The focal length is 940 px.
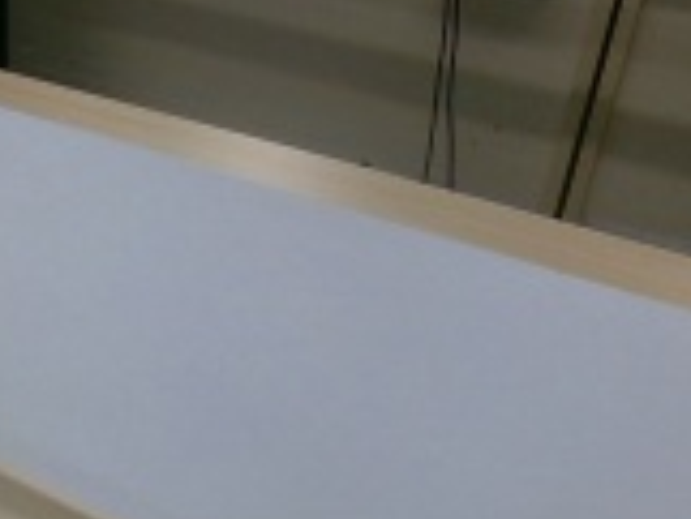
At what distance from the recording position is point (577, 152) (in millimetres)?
1516

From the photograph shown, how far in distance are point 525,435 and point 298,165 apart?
0.277 metres

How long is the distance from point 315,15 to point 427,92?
0.729 ft

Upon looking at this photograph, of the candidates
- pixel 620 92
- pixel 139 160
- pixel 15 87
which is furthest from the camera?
pixel 620 92

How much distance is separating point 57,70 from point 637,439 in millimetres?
1683

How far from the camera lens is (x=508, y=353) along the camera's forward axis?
34.1 cm

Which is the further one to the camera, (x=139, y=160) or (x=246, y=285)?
(x=139, y=160)

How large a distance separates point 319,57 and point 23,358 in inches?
53.07

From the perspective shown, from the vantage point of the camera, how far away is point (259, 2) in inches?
63.00

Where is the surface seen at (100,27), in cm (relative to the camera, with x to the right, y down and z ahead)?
(-45.4, -42.4, 172.8)

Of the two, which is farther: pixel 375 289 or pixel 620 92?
pixel 620 92

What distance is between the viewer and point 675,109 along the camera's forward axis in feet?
4.786

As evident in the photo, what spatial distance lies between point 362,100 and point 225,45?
0.265m

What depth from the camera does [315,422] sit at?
0.952 feet

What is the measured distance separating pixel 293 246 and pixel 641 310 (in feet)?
0.461

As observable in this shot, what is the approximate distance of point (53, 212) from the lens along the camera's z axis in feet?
1.298

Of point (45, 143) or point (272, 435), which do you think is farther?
point (45, 143)

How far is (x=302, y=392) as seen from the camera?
0.303 metres

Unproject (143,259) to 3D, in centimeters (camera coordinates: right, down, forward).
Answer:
(-8.1, 0.0, 37.0)

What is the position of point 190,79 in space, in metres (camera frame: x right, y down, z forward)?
(-0.283, -0.322, 1.702)

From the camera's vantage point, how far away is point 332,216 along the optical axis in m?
0.426

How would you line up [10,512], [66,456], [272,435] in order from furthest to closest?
[272,435], [66,456], [10,512]

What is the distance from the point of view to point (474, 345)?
1.129 ft
